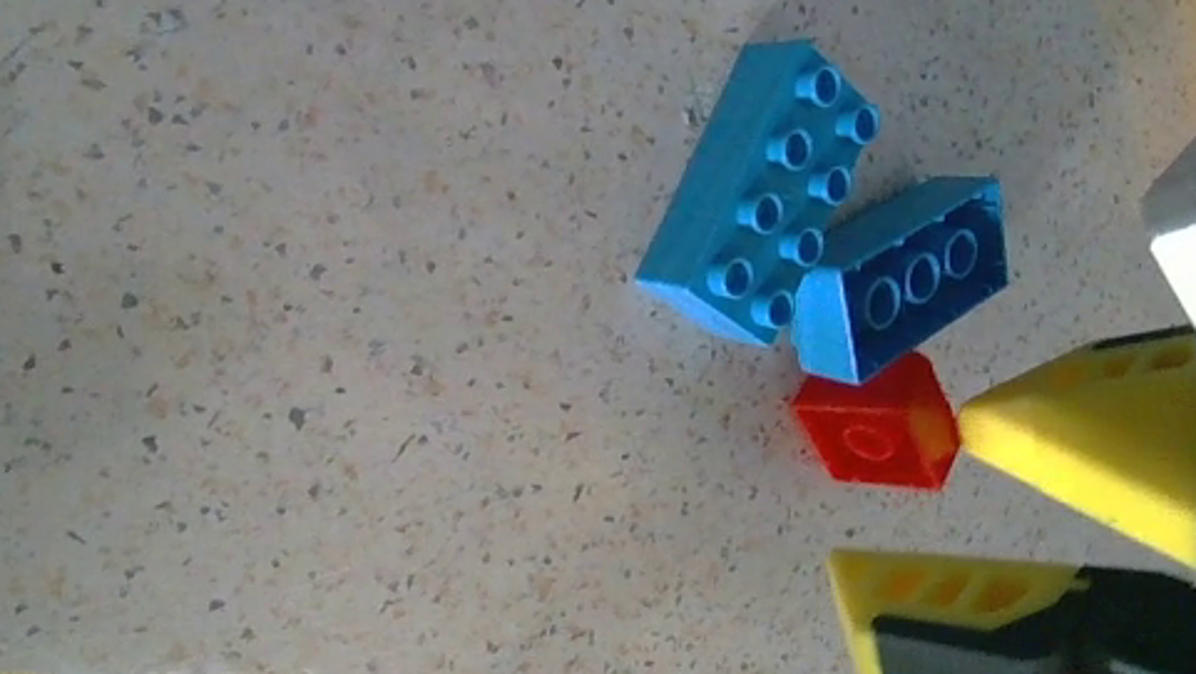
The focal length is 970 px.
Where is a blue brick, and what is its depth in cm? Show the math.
Location: (739, 235)
Opposite edges: (692, 155), (827, 219)
Size in pixels = sqrt((827 - 692)^2 + (219 - 155)^2) = 149 px
Physical size ≈ 3.5 cm
Distance from the camera = focal length * physical size / size in pixels = 970 * 3.5 / 149 = 22.8 cm
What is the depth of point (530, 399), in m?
0.219
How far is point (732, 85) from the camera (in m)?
0.227
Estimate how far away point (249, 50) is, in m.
0.172
